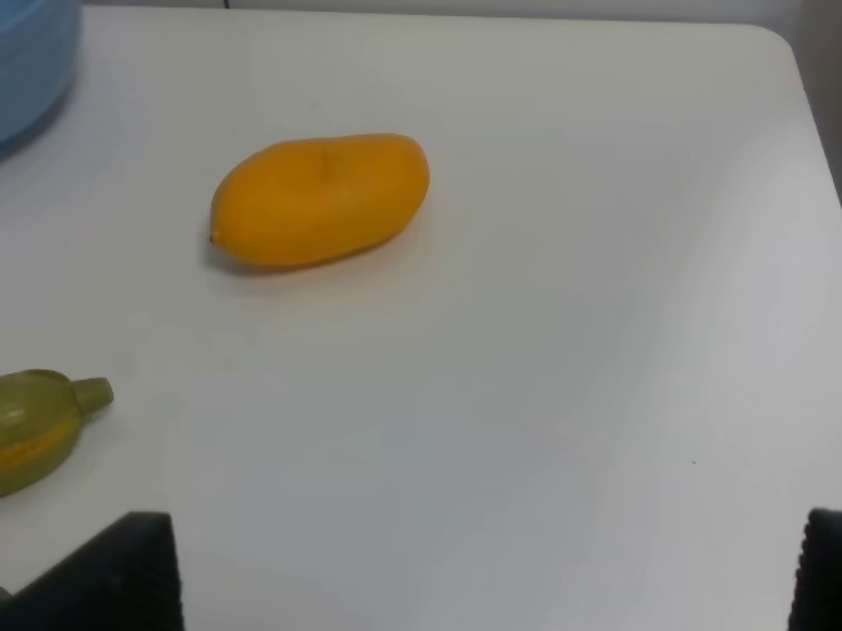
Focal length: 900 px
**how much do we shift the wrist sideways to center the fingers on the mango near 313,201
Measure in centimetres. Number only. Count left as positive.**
7.5

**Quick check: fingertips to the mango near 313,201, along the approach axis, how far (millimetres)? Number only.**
360

